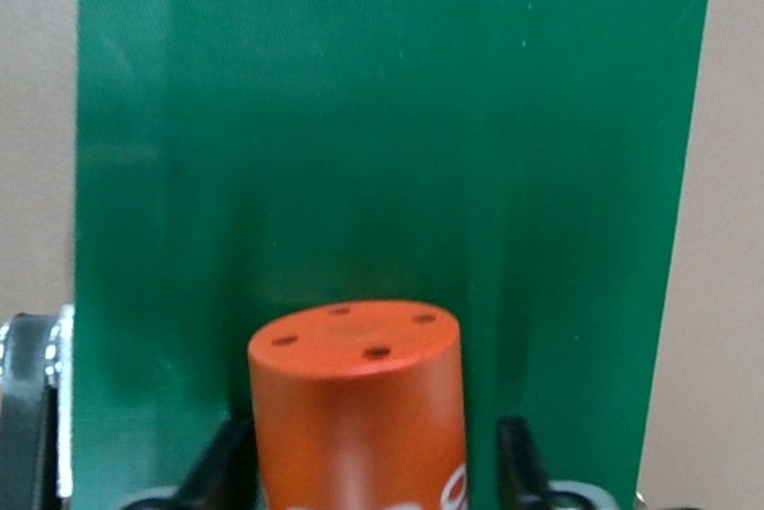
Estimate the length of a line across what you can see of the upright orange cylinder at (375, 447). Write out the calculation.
Actual size ≈ 4.2 cm
Endpoints: (258, 451), (465, 444)
Size in the image = √((465 - 258)² + (451 - 444)²) = 207 px
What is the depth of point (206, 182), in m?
0.143
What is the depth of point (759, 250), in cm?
26.0
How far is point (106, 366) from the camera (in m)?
0.145
